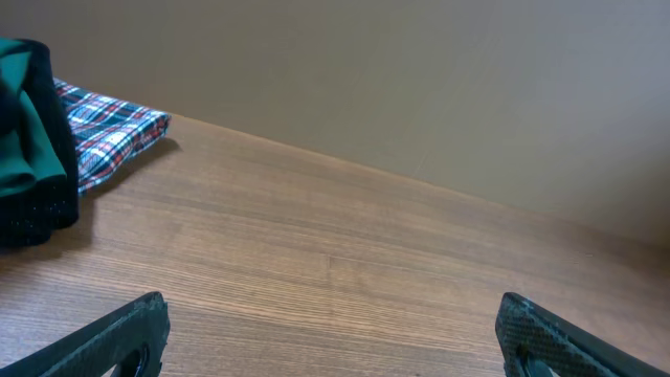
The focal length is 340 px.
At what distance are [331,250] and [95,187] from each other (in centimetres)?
26.4

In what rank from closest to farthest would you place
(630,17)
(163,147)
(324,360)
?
(324,360), (163,147), (630,17)

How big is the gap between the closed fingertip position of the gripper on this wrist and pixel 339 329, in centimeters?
23.2

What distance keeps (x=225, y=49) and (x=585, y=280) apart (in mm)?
683

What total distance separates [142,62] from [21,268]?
38.0 centimetres

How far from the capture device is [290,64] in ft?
1.779

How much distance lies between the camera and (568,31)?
1.767ft

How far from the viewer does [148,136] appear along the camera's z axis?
431 mm

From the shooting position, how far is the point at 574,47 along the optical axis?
1.811 ft

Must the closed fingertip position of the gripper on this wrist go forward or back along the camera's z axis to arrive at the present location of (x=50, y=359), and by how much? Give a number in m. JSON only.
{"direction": "back", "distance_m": 0.035}

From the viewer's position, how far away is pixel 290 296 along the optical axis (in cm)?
32.1

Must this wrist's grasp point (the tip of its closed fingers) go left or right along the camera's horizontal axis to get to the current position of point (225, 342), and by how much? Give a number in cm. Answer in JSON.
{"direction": "left", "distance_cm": 8.4}

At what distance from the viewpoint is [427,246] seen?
47.4 cm

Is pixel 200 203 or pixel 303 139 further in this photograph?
pixel 303 139

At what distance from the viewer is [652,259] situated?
727 mm

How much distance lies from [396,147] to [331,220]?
0.245 m

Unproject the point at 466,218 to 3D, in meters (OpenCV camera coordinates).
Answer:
(0.231, 0.051, 0.598)

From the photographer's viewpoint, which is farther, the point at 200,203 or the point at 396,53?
the point at 396,53

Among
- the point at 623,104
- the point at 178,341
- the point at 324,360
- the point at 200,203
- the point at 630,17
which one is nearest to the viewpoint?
the point at 178,341

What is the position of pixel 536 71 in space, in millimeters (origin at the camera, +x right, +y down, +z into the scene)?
(340, -199, 569)

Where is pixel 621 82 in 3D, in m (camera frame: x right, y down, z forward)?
(0.500, -0.188, 0.588)

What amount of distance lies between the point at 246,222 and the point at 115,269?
0.139 meters

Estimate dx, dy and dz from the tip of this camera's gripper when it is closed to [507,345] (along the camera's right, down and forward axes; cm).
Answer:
(4.7, 0.8, -0.5)

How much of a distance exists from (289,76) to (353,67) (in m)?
0.105

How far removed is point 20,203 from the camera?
24.7 centimetres

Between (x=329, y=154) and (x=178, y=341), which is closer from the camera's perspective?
(x=178, y=341)

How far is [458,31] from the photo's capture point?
530 millimetres
